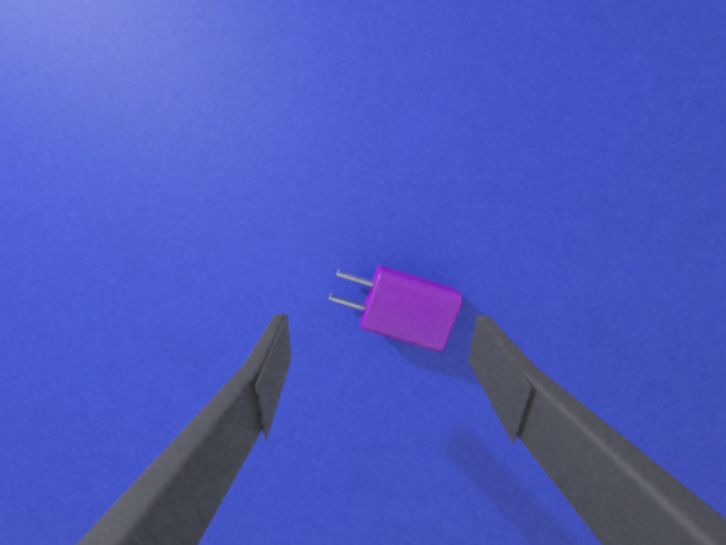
Q1. How much further away from here is the spot at pixel (82, 475) than the charger at (407, 308), in mm? No need to be exact. Answer in JSON.
A1. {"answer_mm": 40}

Q2. Checking: how far is the spot at pixel (76, 474) from my camera right now, in mm? No need to be exact. Answer in JSON.
A2. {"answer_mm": 177}

Q3. What is the distance between the camera and the spot at pixel (336, 418), in mm? No need to be exact. Answer in JSON.
A3. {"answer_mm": 171}

Q4. is the spot at pixel (443, 67) behind the spot at pixel (572, 328) depth-wise
Answer in JSON.
A4. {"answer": false}

Q5. distance camera the spot at pixel (566, 261)
(in mm) No need to be exact. Answer in JSON.
A5. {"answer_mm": 155}

Q6. Could you work out the distance between the charger at (407, 308) and the spot at pixel (538, 9), in mm? No need to be exact. Answer in JSON.
A6. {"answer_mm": 144}

